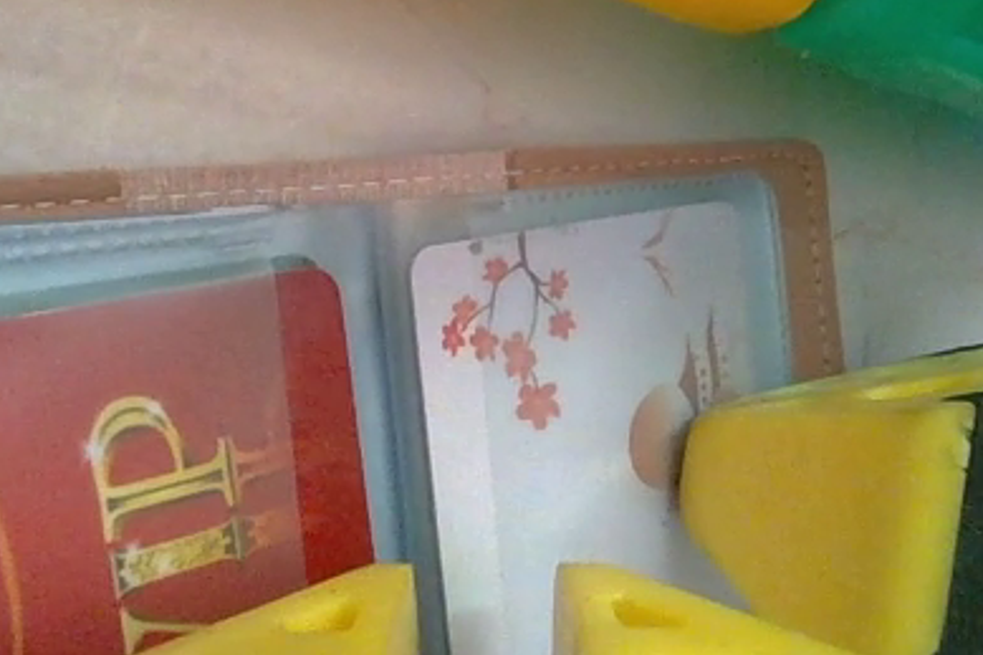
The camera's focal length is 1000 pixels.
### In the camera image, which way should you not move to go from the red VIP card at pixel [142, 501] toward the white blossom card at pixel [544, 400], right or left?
Left

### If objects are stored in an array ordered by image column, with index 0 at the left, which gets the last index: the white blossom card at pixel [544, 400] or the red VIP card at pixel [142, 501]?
The white blossom card

